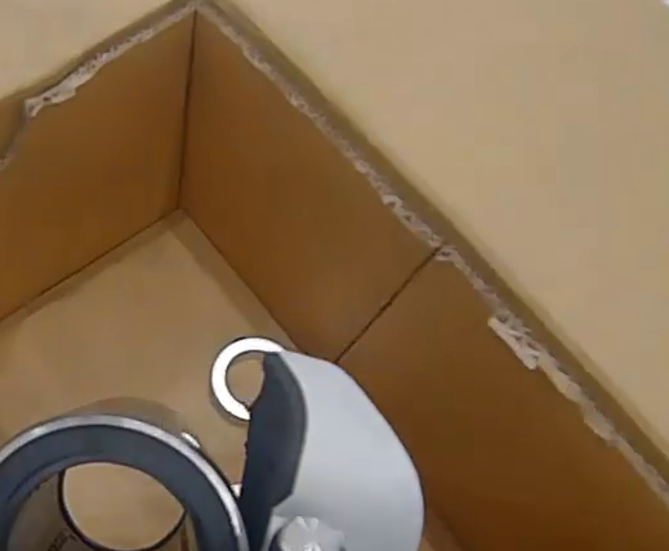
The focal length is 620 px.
- pixel <661, 90> distance to camera: 28.9 cm.
- pixel <471, 168> distance to camera: 26.5 cm.
- pixel <206, 348> distance to camera: 37.3 cm.
